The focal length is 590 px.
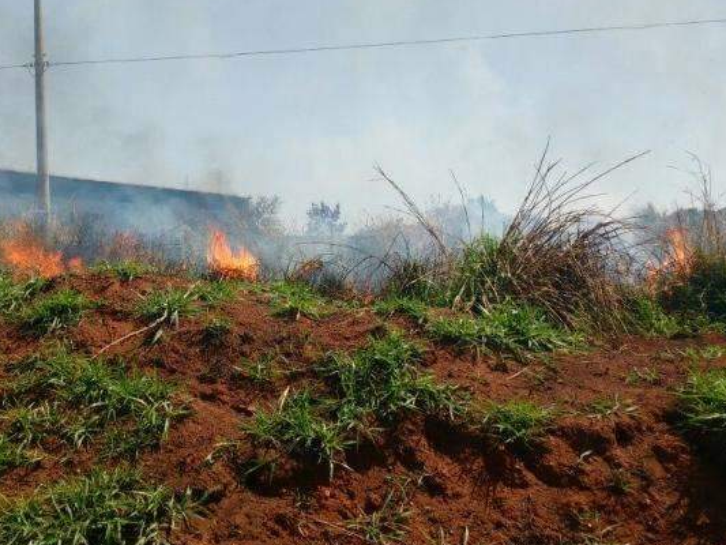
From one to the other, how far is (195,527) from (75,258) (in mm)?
14117

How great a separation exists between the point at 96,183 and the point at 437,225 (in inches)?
925

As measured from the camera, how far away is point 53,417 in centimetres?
298

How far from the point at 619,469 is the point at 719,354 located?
1.61 meters

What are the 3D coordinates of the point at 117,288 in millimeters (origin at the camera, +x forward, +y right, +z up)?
(4173, -1716, -110)

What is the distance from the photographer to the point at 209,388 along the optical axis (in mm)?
3218

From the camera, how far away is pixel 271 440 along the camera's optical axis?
107 inches

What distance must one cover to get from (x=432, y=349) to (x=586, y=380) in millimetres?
896

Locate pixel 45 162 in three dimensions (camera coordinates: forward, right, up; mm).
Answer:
(18322, -9736, 3366)

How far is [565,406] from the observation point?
3.00 metres

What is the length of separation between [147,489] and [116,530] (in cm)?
23

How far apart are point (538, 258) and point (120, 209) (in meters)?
24.4

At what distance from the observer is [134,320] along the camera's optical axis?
3.79 m

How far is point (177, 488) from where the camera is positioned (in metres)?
2.49

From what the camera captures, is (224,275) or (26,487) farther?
(224,275)

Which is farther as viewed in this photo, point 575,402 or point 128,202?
point 128,202

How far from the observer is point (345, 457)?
8.86 feet

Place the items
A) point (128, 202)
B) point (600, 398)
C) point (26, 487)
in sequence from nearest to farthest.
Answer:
point (26, 487) → point (600, 398) → point (128, 202)

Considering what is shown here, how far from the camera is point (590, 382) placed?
3.34 metres

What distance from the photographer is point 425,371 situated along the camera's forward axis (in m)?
3.20

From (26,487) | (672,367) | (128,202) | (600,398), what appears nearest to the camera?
(26,487)

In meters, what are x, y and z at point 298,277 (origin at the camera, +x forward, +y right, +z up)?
(6.05, -0.65, -0.05)

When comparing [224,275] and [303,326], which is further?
[224,275]
